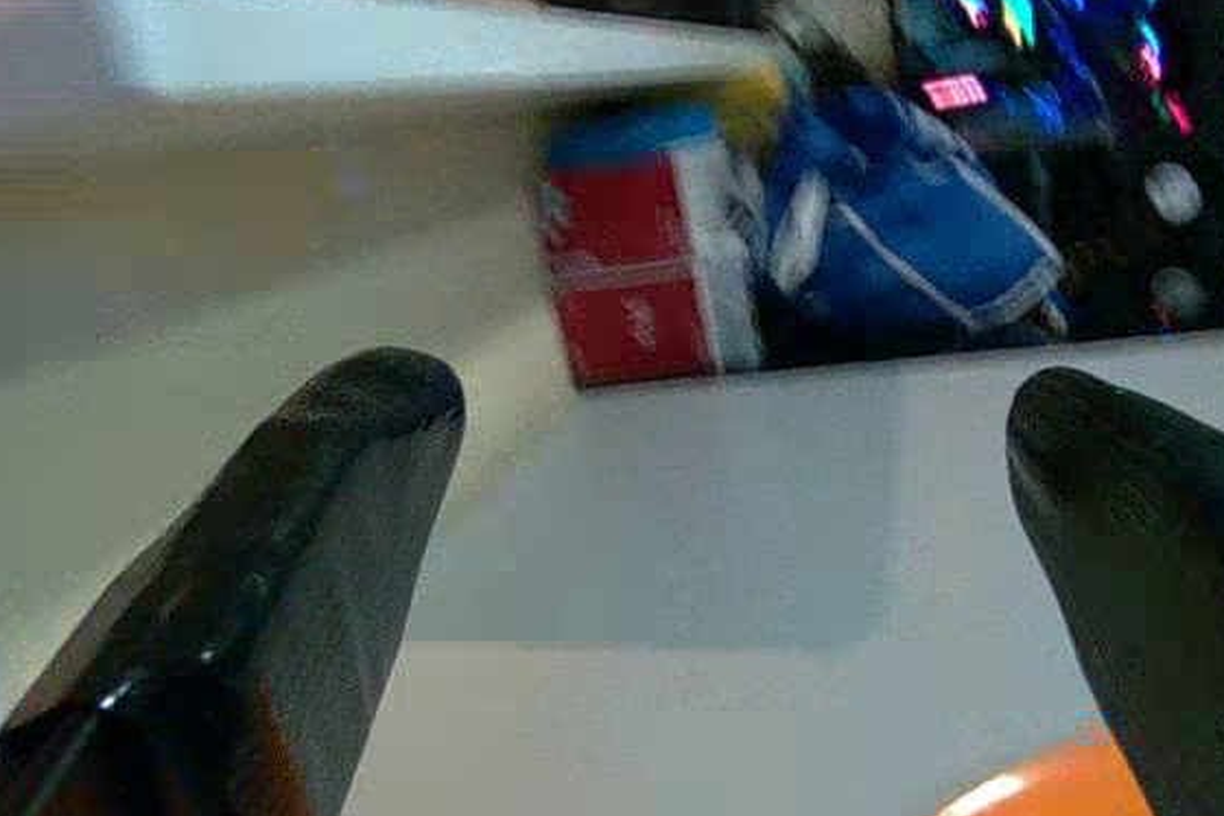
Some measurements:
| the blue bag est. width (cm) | 24 |
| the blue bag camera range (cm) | 85 |
